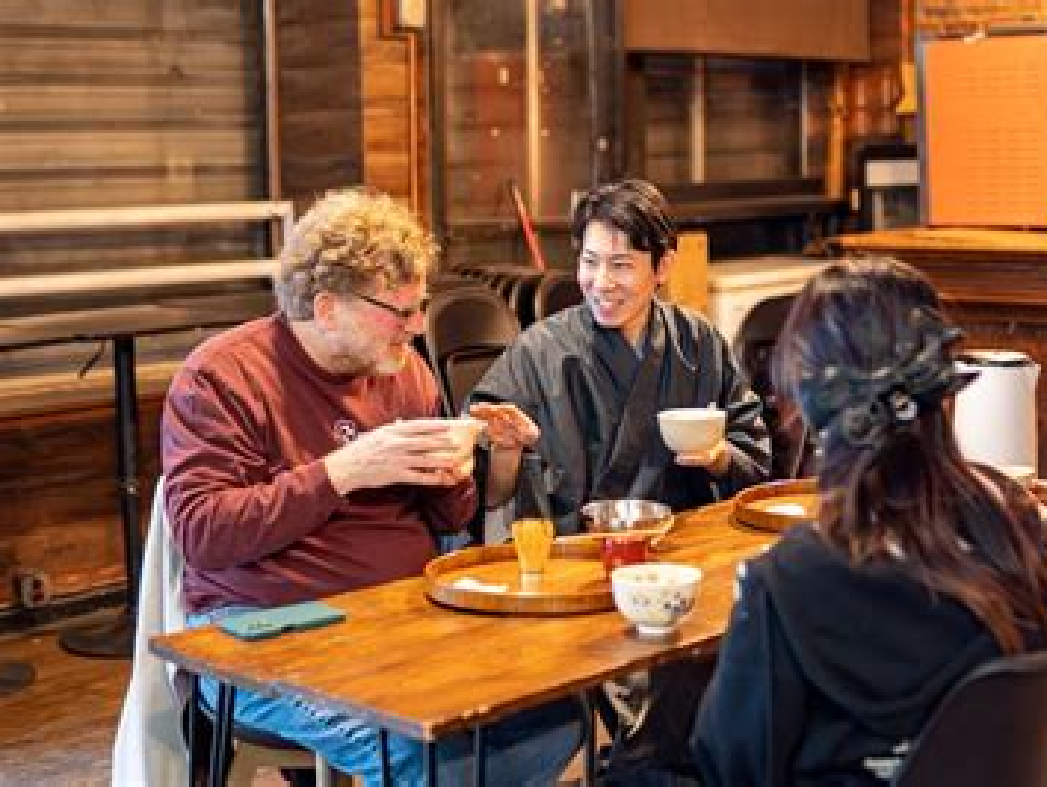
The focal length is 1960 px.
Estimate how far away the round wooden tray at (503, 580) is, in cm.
277.5
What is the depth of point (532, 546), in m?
2.803
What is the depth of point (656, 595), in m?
2.490
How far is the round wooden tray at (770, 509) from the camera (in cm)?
333.3
